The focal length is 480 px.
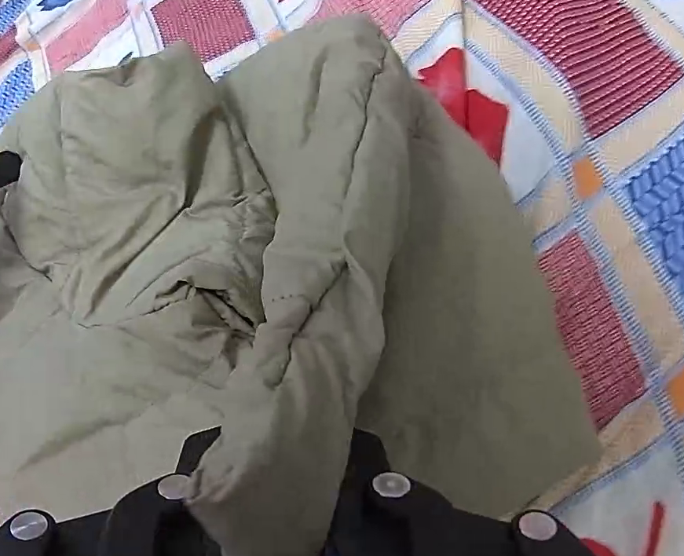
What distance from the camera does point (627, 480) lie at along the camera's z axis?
6.39 inches

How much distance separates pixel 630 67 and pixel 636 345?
0.159 meters

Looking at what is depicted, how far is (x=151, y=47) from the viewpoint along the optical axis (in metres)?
0.430

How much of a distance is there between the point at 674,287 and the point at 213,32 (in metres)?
0.418

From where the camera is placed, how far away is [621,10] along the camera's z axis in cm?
23.7

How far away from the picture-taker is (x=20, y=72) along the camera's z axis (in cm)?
52.0

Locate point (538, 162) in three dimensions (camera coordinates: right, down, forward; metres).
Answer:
(0.101, -0.057, 0.227)

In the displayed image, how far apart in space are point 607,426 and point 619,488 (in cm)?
2.7

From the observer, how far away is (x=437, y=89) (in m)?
0.267

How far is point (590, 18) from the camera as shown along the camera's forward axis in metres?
0.238

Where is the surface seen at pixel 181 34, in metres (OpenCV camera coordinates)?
(-0.152, -0.243, 0.419)

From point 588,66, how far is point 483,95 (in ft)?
0.218

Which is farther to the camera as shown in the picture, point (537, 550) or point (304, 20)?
point (304, 20)

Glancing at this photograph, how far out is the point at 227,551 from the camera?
0.069 meters

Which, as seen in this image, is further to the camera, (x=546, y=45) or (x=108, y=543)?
(x=546, y=45)

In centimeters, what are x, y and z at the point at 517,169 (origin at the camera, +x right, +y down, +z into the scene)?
(9.0, -5.4, 23.2)

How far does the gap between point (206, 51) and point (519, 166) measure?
30.3 centimetres

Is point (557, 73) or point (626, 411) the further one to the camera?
point (557, 73)

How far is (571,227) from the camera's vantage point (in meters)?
0.218

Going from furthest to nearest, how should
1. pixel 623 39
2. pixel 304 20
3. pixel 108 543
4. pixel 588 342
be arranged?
pixel 304 20 → pixel 623 39 → pixel 588 342 → pixel 108 543

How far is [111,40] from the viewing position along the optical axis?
465mm

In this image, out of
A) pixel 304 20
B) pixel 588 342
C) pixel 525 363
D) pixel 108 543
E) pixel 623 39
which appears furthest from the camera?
pixel 304 20

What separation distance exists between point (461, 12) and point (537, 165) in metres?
0.121
